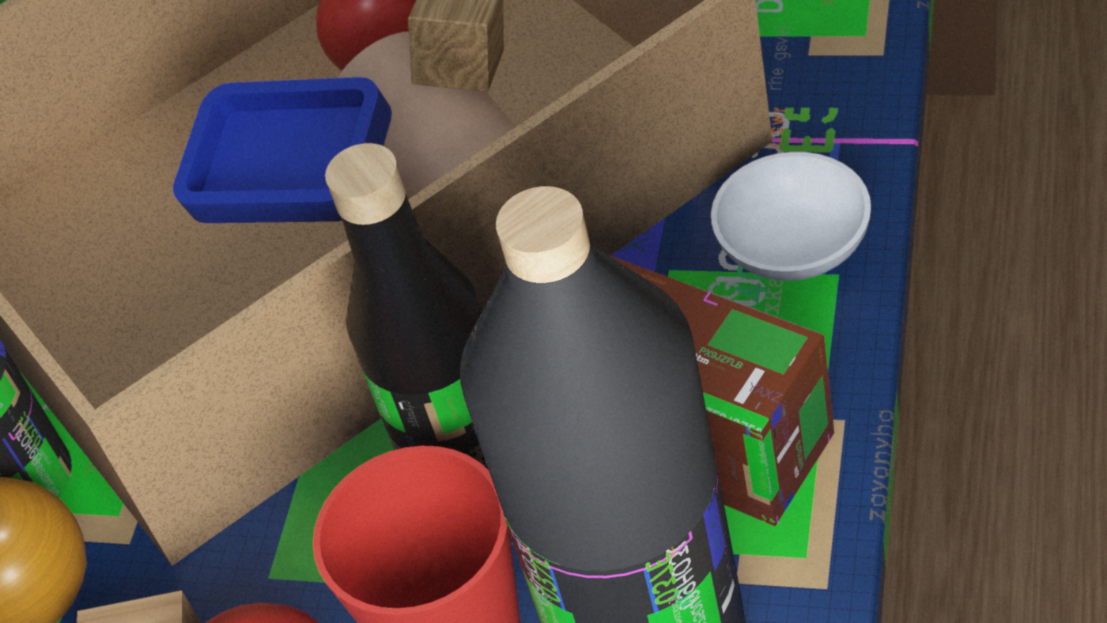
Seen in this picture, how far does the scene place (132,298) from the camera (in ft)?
3.655

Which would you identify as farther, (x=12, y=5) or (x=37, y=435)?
(x=12, y=5)

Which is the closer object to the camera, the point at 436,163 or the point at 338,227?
the point at 436,163

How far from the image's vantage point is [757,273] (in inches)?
40.49

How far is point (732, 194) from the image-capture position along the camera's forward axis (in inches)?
41.93

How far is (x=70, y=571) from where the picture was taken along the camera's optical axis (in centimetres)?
95.7

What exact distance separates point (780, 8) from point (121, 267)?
16.23 inches

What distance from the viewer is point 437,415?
905 mm

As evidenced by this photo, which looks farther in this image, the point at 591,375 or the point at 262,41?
the point at 262,41

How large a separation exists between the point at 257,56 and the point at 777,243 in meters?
0.364

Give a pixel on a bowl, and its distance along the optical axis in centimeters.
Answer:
(791, 215), 106.9 centimeters

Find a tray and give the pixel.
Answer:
[275,148]

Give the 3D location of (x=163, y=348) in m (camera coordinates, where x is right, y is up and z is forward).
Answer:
(-0.213, -0.020, 1.087)

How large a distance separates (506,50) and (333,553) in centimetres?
41.5

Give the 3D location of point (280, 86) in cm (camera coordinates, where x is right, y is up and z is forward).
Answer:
(-14.6, 12.0, 106.2)

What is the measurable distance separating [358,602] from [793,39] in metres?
0.479

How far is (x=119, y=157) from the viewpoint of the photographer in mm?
1188

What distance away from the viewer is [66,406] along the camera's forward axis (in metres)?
0.952

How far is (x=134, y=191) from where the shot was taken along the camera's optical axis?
45.98 inches
